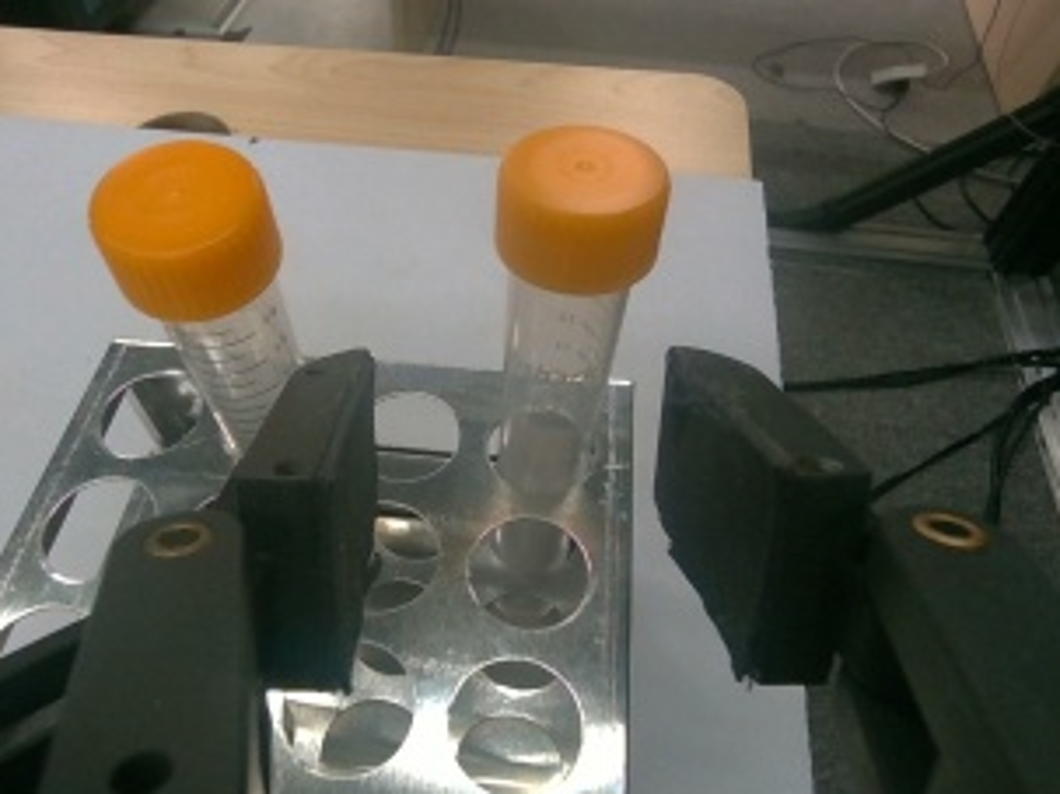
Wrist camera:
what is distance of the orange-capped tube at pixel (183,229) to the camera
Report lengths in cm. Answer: 8.7 cm
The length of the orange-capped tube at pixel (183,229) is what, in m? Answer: 0.032 m
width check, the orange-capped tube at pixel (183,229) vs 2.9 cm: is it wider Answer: no
